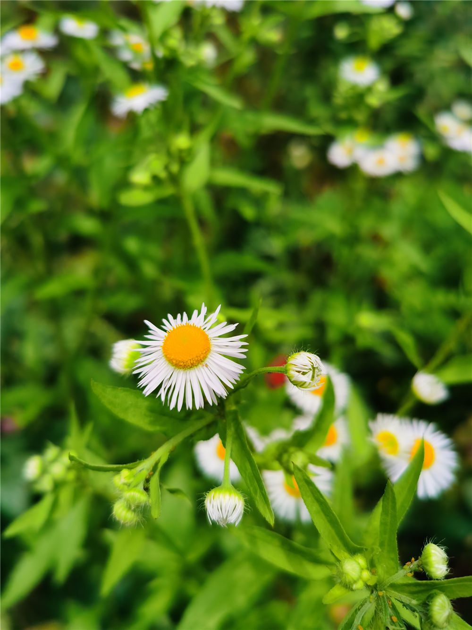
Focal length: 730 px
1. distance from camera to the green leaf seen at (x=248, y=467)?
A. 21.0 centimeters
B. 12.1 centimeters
B
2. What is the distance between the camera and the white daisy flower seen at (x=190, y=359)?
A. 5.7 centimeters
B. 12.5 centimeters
B
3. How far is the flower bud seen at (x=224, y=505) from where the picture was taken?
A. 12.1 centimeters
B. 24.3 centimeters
A
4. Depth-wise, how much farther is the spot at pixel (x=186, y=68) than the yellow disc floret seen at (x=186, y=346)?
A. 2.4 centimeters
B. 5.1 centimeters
B
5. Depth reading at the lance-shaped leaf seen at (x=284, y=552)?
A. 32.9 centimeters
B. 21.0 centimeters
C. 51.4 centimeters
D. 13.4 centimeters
D
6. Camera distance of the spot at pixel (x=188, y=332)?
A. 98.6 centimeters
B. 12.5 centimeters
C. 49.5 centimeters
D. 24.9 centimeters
B
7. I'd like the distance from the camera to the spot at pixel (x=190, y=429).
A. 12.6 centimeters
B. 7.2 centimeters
A
